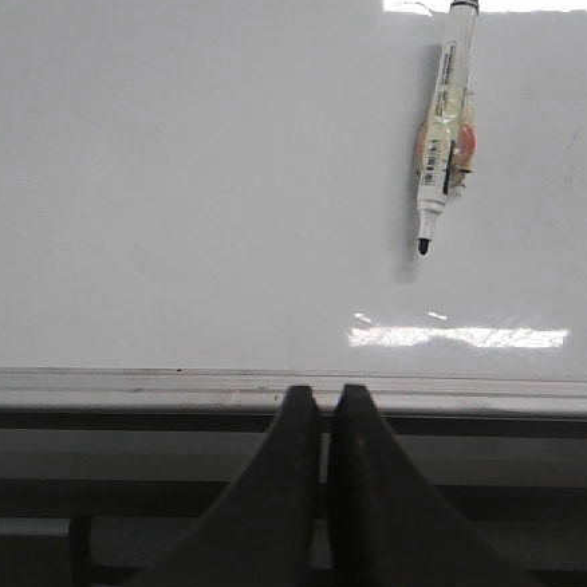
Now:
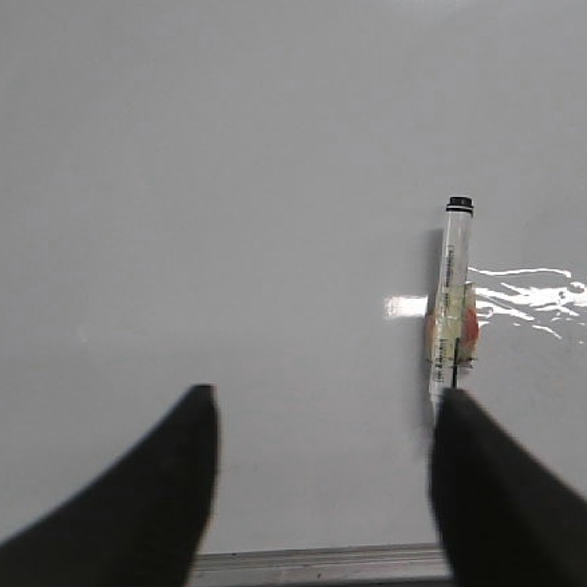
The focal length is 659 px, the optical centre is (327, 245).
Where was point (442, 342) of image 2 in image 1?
[436, 143]
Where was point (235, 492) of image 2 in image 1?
[187, 301]
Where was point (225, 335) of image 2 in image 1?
[193, 134]
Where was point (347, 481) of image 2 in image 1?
[317, 299]
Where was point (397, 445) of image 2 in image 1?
[375, 265]
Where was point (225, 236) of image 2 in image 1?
[203, 32]
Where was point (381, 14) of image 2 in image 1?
out of view
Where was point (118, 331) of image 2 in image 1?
[72, 119]
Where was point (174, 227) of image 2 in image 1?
[147, 17]
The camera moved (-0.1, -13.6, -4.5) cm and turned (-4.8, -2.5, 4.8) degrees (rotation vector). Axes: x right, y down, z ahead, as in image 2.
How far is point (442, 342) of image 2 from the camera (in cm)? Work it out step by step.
Same point in image 1: (436, 143)
Lens distortion: small
Corrected for the turn = (436, 143) rotated by (4.8, 2.5, -4.8) degrees = (456, 74)
Disparity in y = 74 - 342 = -268 px
Pixels from centre = 74 - 245 = -171 px
Depth = (focal length · move down - pixels from centre · move ahead) / disparity = (659 · (-13.6) - (-171) · (-4.5)) / (-268) = (-8962.4 - 769.5) / (-268) = -9731.9 / (-268) = 36.3 cm
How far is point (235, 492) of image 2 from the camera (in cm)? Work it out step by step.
Same point in image 1: (187, 301)
Lens distortion: small
Corrected for the turn = (187, 301) rotated by (4.8, 2.5, -4.8) degrees = (220, 256)
Disparity in y = 256 - 492 = -236 px
Pixels from centre = 256 - 245 = 11 px
Depth = (focal length · move down - pixels from centre · move ahead) / disparity = (659 · (-13.6) - 11 · (-4.5)) / (-236) = (-8962.4 - (-49.5)) / (-236) = -8912.9 / (-236) = 37.8 cm
